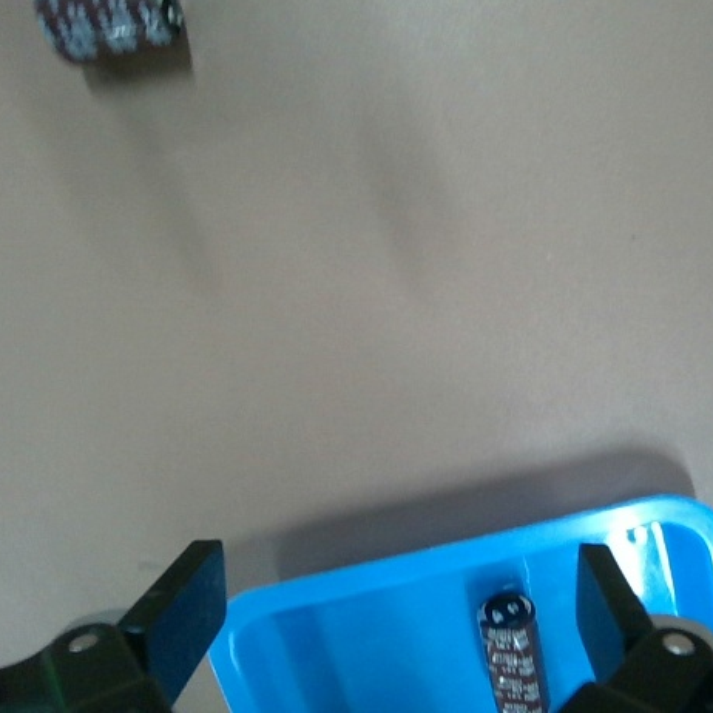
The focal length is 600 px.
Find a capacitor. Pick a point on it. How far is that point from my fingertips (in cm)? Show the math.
Where the fingertips would meet: pixel (401, 575), depth ≈ 16.4 cm
Capacitor: pixel (511, 655), depth ≈ 29.5 cm
Forward = object depth − fingertip depth = 29.5 − 16.4 = 13.1 cm
Right of the fingertips ≈ 4.7 cm
Down from the fingertips ≈ 9.0 cm
Total distance = √(forward² + right² + down²) = √(13.1² + 4.7² + 9.0²) = 16.6 cm
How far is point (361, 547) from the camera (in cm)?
31.6
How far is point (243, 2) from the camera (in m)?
0.25
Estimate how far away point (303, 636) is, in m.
0.33
